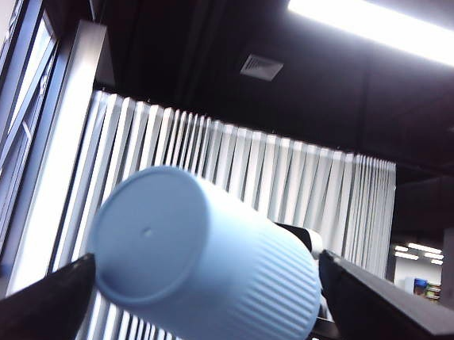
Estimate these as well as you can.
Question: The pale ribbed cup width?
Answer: 5.4 centimetres.

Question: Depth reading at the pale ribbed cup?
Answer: 11.7 centimetres.

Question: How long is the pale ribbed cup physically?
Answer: 9.5 centimetres.

